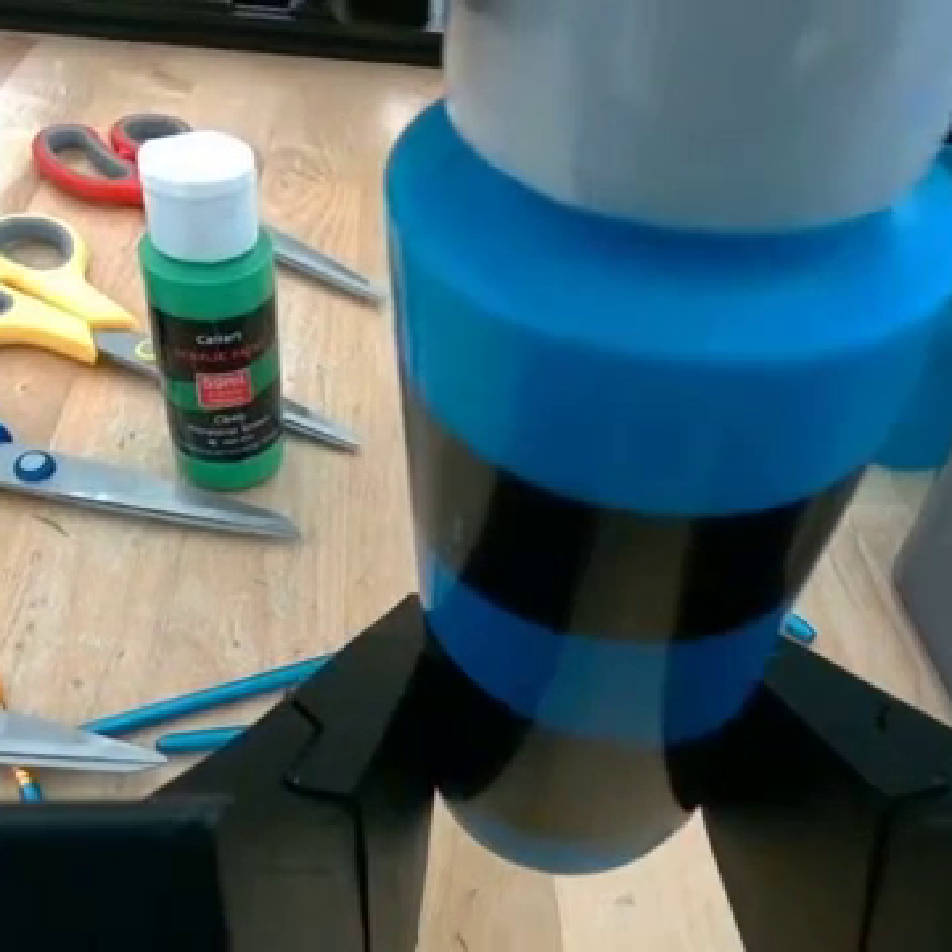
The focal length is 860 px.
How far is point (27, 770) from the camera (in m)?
0.191
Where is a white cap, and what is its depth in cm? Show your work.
Pixel: (194, 162)
Opposite edges: (194, 130), (205, 260)
Span in pixels = √((205 - 194)² + (260 - 130)²) = 130 px
Real span ≈ 3.1 cm
Distance from the camera = focal length · real span / span in pixels = 860 · 3.1 / 130 = 20.5 cm
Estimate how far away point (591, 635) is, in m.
0.062
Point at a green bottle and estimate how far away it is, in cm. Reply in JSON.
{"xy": [207, 249], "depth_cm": 20.5}
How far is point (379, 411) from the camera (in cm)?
29.4
